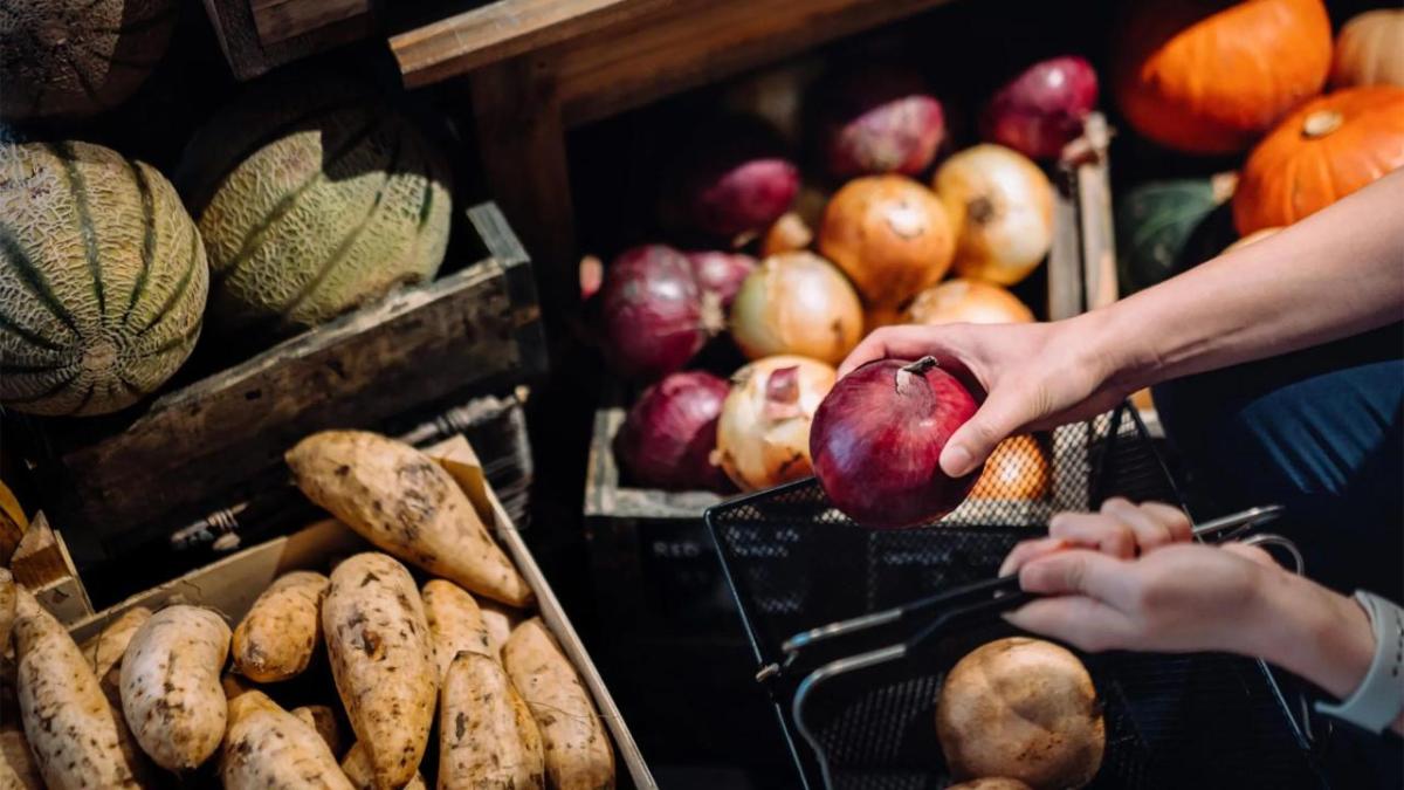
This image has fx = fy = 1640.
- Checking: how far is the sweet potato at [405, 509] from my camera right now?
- I'd say 0.948 m.
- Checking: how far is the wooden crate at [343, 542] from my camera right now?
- I'd say 0.992 m.
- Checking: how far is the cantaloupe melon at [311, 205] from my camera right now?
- I'd say 0.949 m.
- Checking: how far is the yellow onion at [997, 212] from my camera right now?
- I'd say 1.102 m.
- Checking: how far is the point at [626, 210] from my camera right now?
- I'd say 1.188 m.
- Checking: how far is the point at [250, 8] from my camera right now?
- I'd say 0.904 m.
